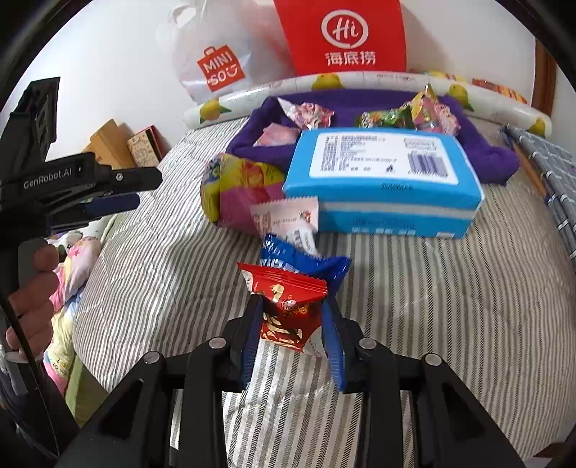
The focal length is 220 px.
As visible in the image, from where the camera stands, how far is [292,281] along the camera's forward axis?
4.78 inches

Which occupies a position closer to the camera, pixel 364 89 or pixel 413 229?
pixel 413 229

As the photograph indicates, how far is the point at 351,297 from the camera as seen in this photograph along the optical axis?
0.520 feet

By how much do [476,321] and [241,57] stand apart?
0.519 m

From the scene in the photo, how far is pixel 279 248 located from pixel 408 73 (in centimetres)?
39.6

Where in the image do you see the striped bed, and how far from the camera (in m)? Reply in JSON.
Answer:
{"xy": [432, 306], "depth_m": 0.137}

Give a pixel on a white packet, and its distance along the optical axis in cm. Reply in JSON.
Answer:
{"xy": [288, 216], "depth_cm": 16.8}

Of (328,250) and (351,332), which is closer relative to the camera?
(351,332)

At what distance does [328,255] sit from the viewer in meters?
0.184

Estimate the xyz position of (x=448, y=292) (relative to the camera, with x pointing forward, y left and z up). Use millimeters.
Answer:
(139, -121, -37)

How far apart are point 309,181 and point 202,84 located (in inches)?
16.79

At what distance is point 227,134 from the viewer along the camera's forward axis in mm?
377

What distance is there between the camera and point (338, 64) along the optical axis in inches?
12.44

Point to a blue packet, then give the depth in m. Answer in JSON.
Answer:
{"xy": [306, 262], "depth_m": 0.147}

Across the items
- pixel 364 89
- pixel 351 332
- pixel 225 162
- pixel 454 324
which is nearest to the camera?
pixel 351 332

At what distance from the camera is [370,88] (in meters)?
0.300

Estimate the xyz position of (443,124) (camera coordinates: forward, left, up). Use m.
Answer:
(0.196, -0.186, 0.149)

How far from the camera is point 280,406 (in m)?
0.123

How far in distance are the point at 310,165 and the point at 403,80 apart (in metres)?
0.305

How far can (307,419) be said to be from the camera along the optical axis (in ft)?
0.376

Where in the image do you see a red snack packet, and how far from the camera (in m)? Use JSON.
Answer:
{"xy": [288, 307], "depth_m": 0.118}
